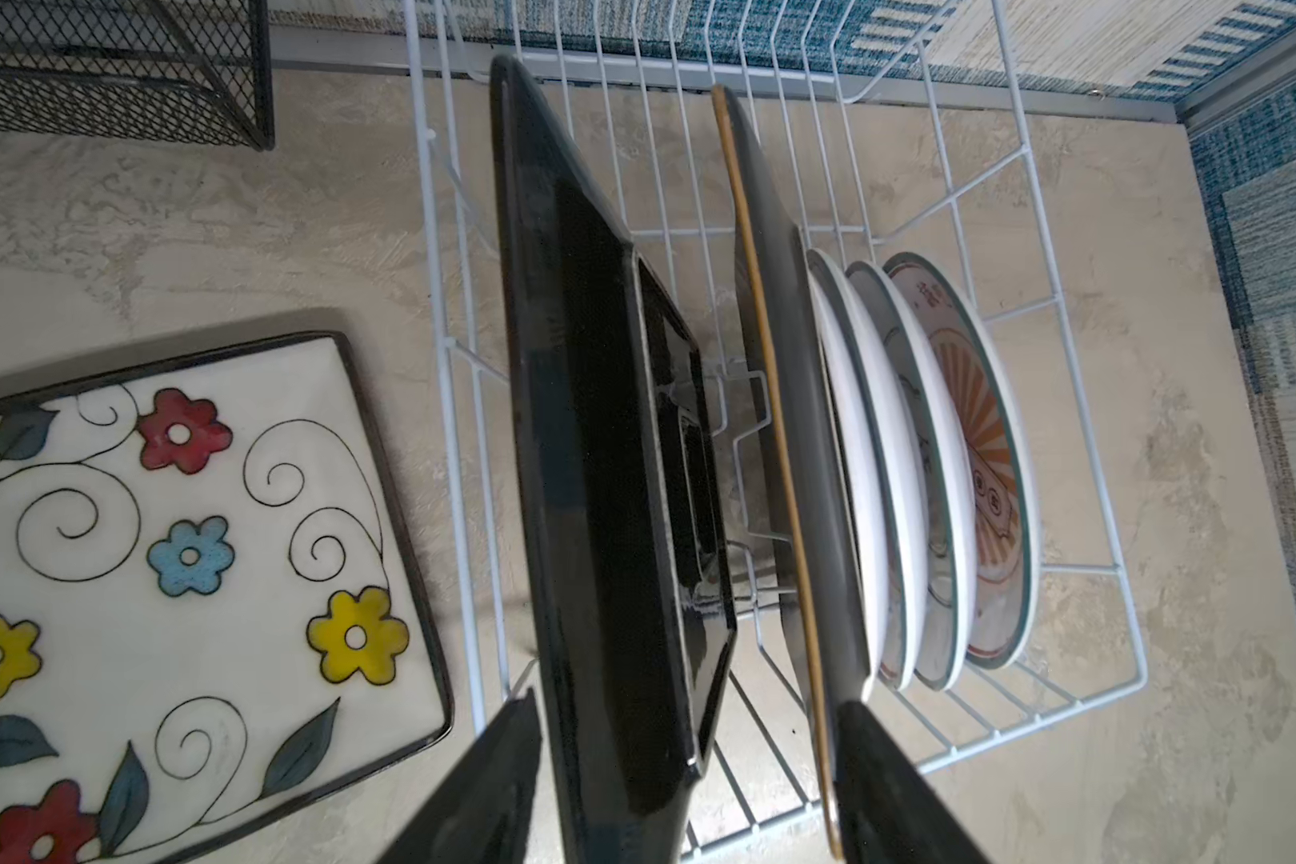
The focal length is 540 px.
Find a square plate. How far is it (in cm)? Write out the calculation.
Position in the image: (196, 658)
Opposite edges: (94, 377), (212, 848)
Size in the image = √((212 − 94)² + (848 − 377)²) = 486 px
True size ≈ 21.6 cm
Distance from the camera = focal length × true size ÷ size in the image = 540 × 21.6 ÷ 486 = 24.0 cm
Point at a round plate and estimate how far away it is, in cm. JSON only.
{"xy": [958, 338], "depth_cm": 21.0}
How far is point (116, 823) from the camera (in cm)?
24.2
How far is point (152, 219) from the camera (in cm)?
28.8
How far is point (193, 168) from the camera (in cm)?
29.7
